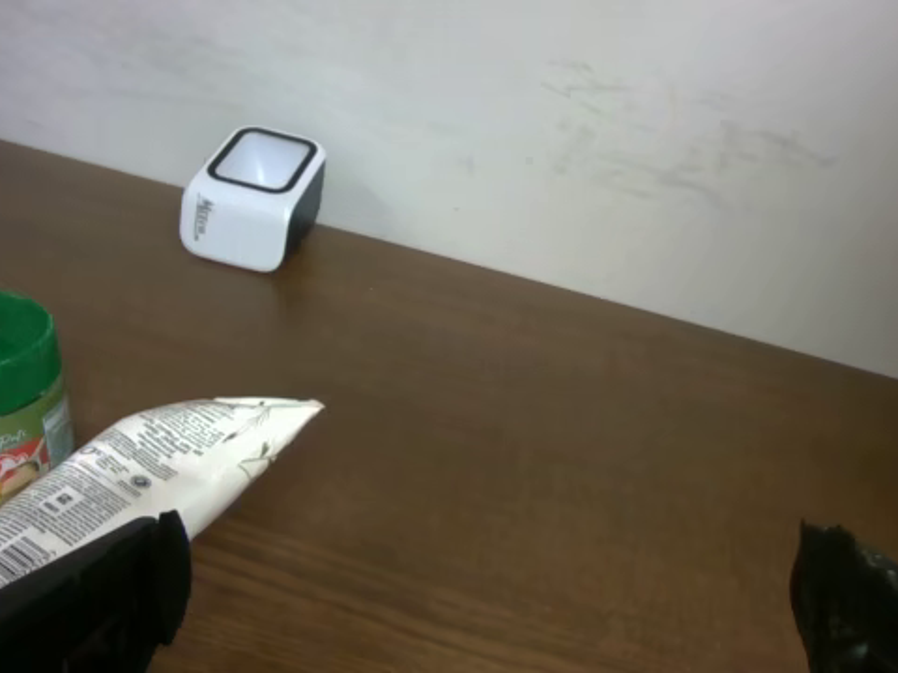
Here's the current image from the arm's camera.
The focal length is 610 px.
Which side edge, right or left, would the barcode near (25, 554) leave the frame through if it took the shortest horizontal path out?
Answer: left
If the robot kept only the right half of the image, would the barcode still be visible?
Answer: no
